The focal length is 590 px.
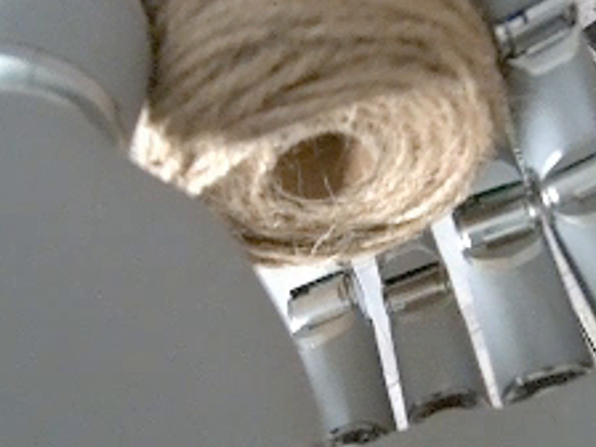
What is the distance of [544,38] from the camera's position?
10.4 centimetres

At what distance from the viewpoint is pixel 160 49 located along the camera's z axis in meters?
0.097

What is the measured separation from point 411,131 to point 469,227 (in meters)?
0.037

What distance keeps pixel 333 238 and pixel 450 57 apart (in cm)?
3.6

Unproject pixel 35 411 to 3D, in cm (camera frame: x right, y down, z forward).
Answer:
(-2.0, 1.4, 4.6)

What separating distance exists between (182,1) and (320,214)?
0.039 metres

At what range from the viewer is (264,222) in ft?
0.347

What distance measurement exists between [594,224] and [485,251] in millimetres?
25

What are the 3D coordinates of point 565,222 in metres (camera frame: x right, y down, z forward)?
(0.048, 0.000, 0.104)

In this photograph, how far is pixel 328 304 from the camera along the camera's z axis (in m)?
0.132

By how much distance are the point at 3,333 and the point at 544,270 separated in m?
0.099

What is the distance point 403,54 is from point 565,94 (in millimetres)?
35

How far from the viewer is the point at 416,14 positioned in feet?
0.299

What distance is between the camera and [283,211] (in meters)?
0.104

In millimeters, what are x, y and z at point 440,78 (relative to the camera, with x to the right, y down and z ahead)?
(22, -20, 90)

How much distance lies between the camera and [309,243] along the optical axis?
11.1 centimetres

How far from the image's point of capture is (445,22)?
0.304ft

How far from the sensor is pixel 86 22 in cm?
8.2
